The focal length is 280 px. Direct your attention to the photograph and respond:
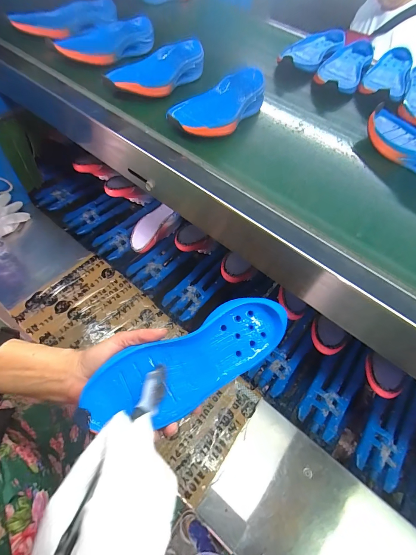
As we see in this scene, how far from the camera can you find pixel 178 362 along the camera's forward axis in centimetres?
32.2

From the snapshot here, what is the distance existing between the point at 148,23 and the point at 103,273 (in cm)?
55.3

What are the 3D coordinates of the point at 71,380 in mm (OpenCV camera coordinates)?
(-150, 112, 309)

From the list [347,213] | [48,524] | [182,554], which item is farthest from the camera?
[182,554]

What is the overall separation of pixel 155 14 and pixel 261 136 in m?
0.649

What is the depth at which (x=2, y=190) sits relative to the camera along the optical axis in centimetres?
75.6

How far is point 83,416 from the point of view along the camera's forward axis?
11.35 inches

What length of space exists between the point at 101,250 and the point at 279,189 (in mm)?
588

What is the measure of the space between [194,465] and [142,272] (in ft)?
1.536

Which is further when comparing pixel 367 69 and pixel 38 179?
pixel 38 179

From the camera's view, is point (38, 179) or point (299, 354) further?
point (38, 179)

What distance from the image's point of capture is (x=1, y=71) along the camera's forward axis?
0.529m

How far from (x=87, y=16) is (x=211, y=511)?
990 millimetres

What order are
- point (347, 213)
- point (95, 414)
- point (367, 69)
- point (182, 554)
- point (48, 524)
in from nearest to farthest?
point (48, 524) → point (95, 414) → point (347, 213) → point (182, 554) → point (367, 69)

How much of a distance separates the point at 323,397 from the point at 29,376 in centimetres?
60.4

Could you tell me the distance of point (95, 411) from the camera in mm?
296

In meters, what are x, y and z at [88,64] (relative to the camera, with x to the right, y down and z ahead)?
(-0.230, -0.409, 0.543)

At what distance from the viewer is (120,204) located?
901 millimetres

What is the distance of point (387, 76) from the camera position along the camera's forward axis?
2.007 feet

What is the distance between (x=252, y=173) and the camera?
0.435m

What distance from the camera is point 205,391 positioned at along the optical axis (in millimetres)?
315

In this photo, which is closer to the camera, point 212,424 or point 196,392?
point 196,392

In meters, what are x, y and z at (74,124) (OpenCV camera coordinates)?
(-0.242, -0.277, 0.511)
